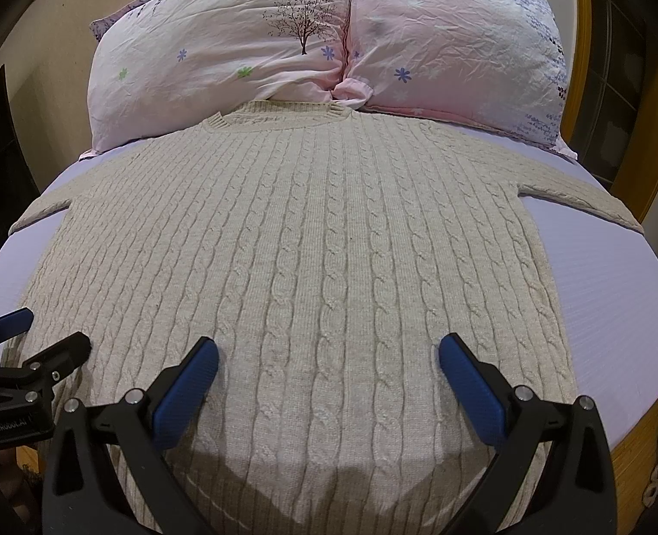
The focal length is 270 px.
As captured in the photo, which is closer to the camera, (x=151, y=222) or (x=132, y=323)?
(x=132, y=323)

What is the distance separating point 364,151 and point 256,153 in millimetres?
119

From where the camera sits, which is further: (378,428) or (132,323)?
(132,323)

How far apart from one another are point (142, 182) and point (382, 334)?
1.005 feet

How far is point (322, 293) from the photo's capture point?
0.15 meters

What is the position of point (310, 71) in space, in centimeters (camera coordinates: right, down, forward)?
(-2.9, -30.1, 32.6)

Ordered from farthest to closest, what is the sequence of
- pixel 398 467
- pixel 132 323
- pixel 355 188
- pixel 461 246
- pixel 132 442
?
pixel 355 188, pixel 461 246, pixel 132 323, pixel 398 467, pixel 132 442

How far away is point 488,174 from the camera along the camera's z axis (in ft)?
0.82

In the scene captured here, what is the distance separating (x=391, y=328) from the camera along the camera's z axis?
0.14 m

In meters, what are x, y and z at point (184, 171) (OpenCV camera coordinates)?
(-0.162, -0.108, 0.252)

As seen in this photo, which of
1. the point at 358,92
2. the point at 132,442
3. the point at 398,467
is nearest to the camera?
the point at 132,442

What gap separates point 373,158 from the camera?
0.839 feet

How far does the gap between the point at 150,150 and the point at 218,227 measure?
27.0 cm

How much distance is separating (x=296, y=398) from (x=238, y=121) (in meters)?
0.38

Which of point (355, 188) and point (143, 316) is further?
point (355, 188)

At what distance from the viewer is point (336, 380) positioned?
122mm

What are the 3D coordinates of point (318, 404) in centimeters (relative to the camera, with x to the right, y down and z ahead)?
(-0.5, 6.5, 11.5)

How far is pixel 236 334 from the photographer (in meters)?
0.14

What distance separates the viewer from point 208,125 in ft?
1.09

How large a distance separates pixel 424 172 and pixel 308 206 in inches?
5.02

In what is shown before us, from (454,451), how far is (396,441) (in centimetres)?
3.1

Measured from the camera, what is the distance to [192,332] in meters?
0.14

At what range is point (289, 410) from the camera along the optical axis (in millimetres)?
112
